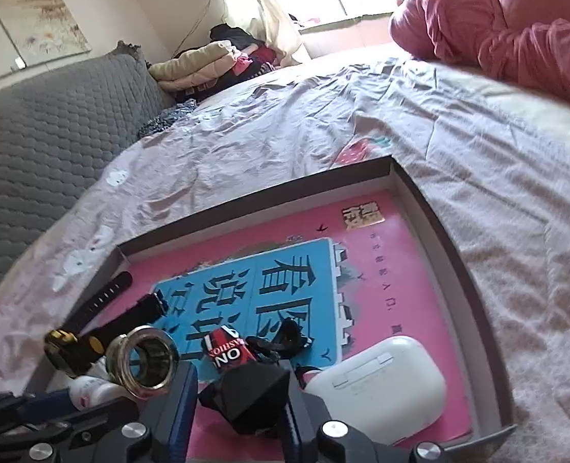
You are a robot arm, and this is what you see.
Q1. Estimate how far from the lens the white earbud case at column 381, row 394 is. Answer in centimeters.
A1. approximately 10.3 centimeters

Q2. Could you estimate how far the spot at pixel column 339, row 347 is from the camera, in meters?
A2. approximately 0.153 meters

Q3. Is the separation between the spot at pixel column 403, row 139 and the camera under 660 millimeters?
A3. yes

